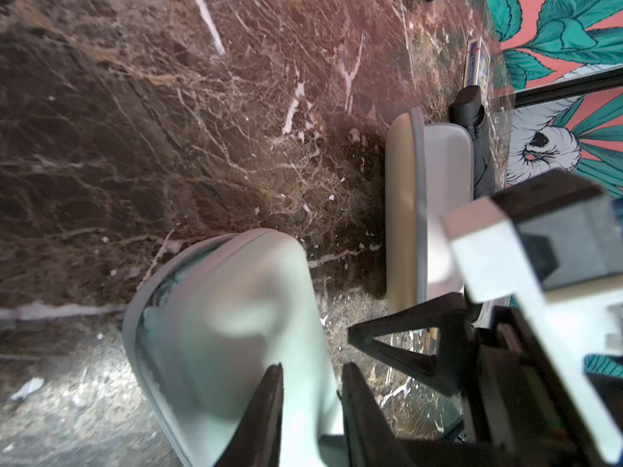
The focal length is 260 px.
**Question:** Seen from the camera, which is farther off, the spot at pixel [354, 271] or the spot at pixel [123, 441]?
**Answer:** Measured from the camera, the farther of the spot at pixel [354, 271] and the spot at pixel [123, 441] is the spot at pixel [354, 271].

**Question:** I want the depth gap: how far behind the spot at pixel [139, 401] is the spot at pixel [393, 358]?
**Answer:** The camera's distance to the spot at pixel [393, 358] is greater than its distance to the spot at pixel [139, 401] by 6 cm.

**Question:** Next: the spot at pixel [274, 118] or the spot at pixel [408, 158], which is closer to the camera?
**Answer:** Of the spot at pixel [274, 118] and the spot at pixel [408, 158], nearest the camera position is the spot at pixel [274, 118].

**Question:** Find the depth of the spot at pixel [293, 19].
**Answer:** The camera sees the spot at pixel [293, 19] at a depth of 17 cm.

